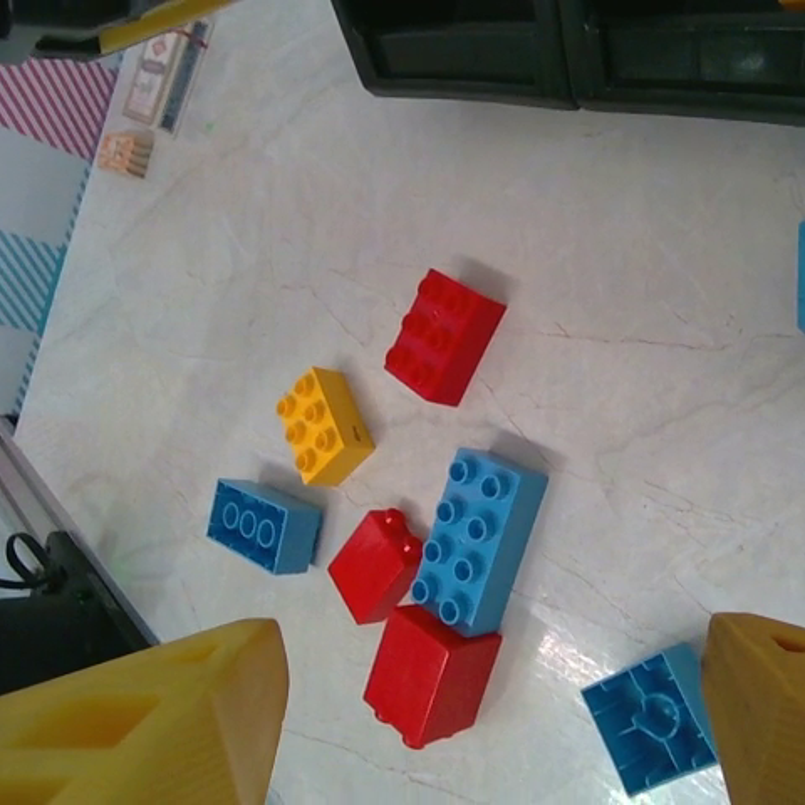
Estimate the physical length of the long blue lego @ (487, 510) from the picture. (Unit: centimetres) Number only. 6.4
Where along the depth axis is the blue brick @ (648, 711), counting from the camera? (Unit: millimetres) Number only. 201
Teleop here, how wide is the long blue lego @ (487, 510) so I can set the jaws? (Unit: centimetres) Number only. 3.6
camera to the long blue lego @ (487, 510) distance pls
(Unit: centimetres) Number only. 24.1
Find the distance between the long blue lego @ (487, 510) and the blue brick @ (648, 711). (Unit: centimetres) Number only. 8.4
